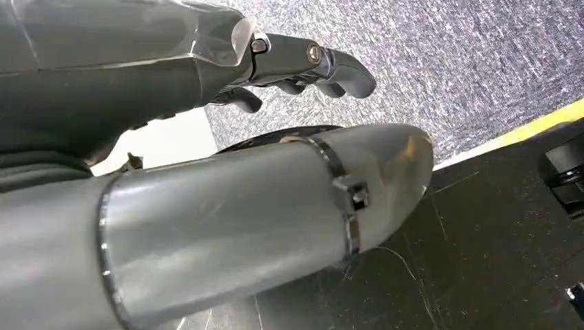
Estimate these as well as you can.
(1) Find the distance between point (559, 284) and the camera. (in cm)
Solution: Estimated at 9.4 centimeters.
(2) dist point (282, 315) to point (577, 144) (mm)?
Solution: It comes to 155 millimeters.
